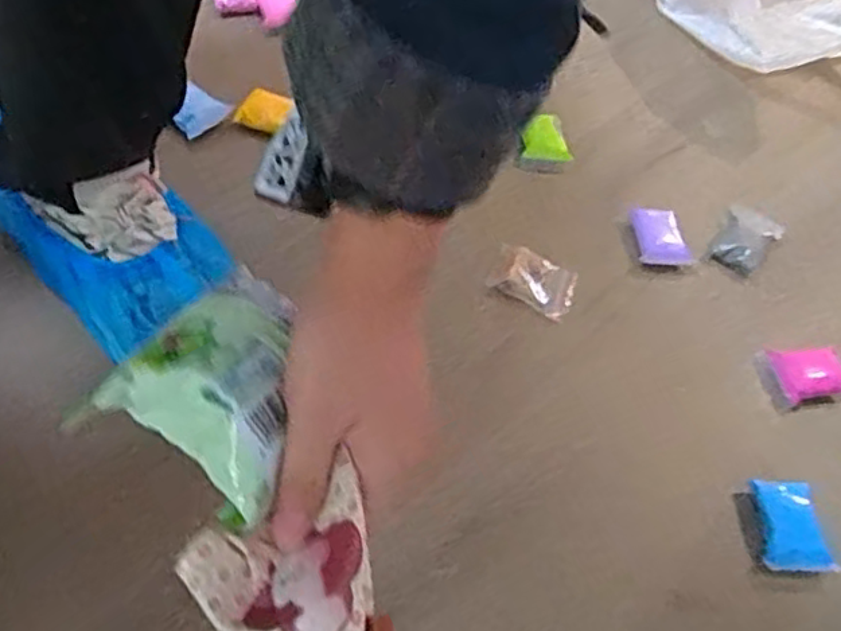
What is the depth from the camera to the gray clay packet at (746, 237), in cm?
75.7
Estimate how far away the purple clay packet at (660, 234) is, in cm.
73.5
